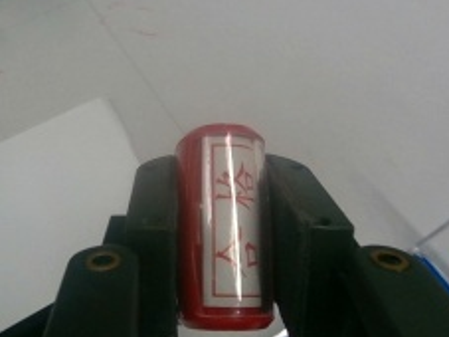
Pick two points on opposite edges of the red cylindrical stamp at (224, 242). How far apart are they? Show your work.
True size ≈ 4.2 cm
Edge pixels: (223, 125), (225, 329)
Apparent size = √((225 - 223)² + (329 - 125)²) = 204 px
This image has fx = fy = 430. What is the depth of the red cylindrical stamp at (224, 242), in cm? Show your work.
Depth = focal length · true size / apparent size = 430 · 4.2 / 204 = 8.9 cm
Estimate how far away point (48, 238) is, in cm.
21.7
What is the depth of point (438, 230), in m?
0.21
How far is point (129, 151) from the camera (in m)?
0.24
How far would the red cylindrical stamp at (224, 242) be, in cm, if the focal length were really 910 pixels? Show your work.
Depth = focal length · true size / apparent size = 910 · 4.2 / 204 = 18.7 cm
